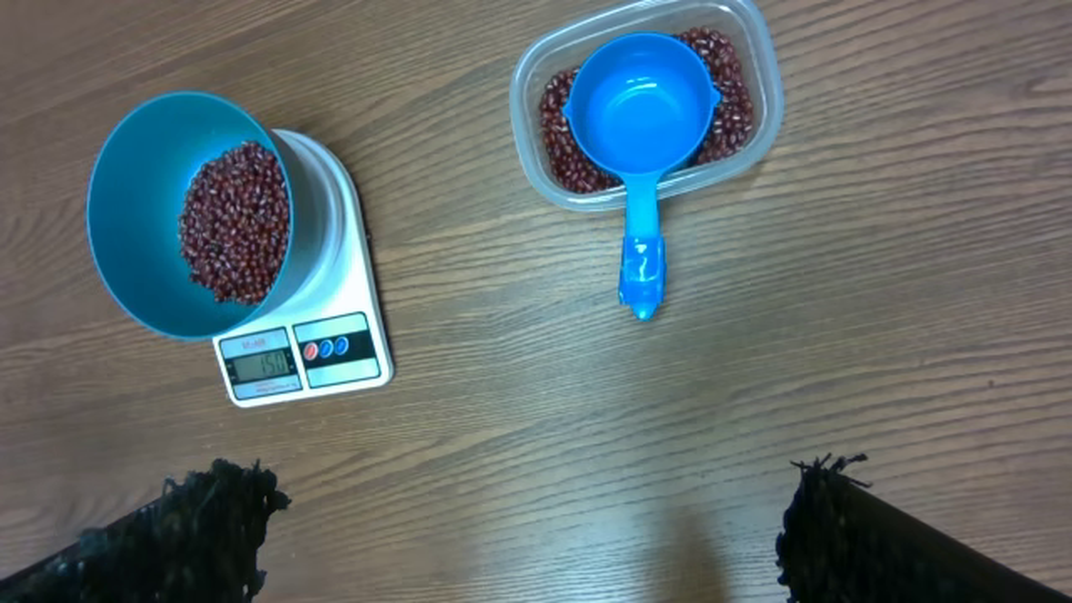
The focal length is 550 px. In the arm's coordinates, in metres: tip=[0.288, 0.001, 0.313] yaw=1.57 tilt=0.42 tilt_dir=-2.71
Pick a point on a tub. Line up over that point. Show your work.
Tub: pixel (525, 121)
Where the gripper would land: (612, 325)
Offset right in the image ≈ -0.054 m
Offset up in the image ≈ 0.136 m
Image right, in the arm's axes = (cos(yaw), sin(yaw)) = (cos(1.57), sin(1.57)) = (0.001, 1.000)
Image up, in the arm's axes = (-sin(yaw), cos(yaw)) = (-1.000, 0.001)
Move = offset right * image right + offset up * image up = -0.054 * (0.001, 1.000) + 0.136 * (-1.000, 0.001) = (-0.136, -0.054) m
Target = tip + move = (0.288, 0.001) + (-0.136, -0.054) = (0.152, -0.053) m
Distance to move = sqrt((-0.136)^2 + (-0.054)^2) = 0.146 m
Lined up already (within 0.02 m)? 0.146 >= 0.02, so no
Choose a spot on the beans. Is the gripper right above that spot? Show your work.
Beans: pixel (235, 218)
Where the gripper would land: (612, 325)
Offset right in the image ≈ -0.280 m
Offset up in the image ≈ 0.079 m
Image right, in the arm's axes = (cos(yaw), sin(yaw)) = (cos(1.57), sin(1.57)) = (0.001, 1.000)
Image up, in the arm's axes = (-sin(yaw), cos(yaw)) = (-1.000, 0.001)
Move = offset right * image right + offset up * image up = -0.280 * (0.001, 1.000) + 0.079 * (-1.000, 0.001) = (-0.079, -0.280) m
Target = tip + move = (0.288, 0.001) + (-0.079, -0.280) = (0.209, -0.279) m
Distance to move = sqrt((-0.079)^2 + (-0.280)^2) = 0.291 m
Lined up (within 0.02 m)? 0.291 >= 0.02, so no
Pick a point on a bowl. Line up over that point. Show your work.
Bowl: pixel (126, 168)
Where the gripper would land: (612, 325)
Offset right in the image ≈ -0.349 m
Offset up in the image ≈ 0.114 m
Image right, in the arm's axes = (cos(yaw), sin(yaw)) = (cos(1.57), sin(1.57)) = (0.001, 1.000)
Image up, in the arm's axes = (-sin(yaw), cos(yaw)) = (-1.000, 0.001)
Move = offset right * image right + offset up * image up = -0.349 * (0.001, 1.000) + 0.114 * (-1.000, 0.001) = (-0.114, -0.349) m
Target = tip + move = (0.288, 0.001) + (-0.114, -0.349) = (0.174, -0.348) m
Distance to move = sqrt((-0.114)^2 + (-0.349)^2) = 0.367 m
Lined up already (within 0.02 m)? 0.367 >= 0.02, so no
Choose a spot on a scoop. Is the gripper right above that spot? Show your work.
Scoop: pixel (640, 118)
Where the gripper would land: (612, 325)
Offset right in the image ≈ 0.018 m
Offset up in the image ≈ 0.146 m
Image right, in the arm's axes = (cos(yaw), sin(yaw)) = (cos(1.57), sin(1.57)) = (0.001, 1.000)
Image up, in the arm's axes = (-sin(yaw), cos(yaw)) = (-1.000, 0.001)
Move = offset right * image right + offset up * image up = 0.018 * (0.001, 1.000) + 0.146 * (-1.000, 0.001) = (-0.146, 0.018) m
Target = tip + move = (0.288, 0.001) + (-0.146, 0.018) = (0.142, 0.019) m
Distance to move = sqrt((-0.146)^2 + 0.018^2) = 0.147 m
Lined up (within 0.02 m)? 0.147 >= 0.02, so no
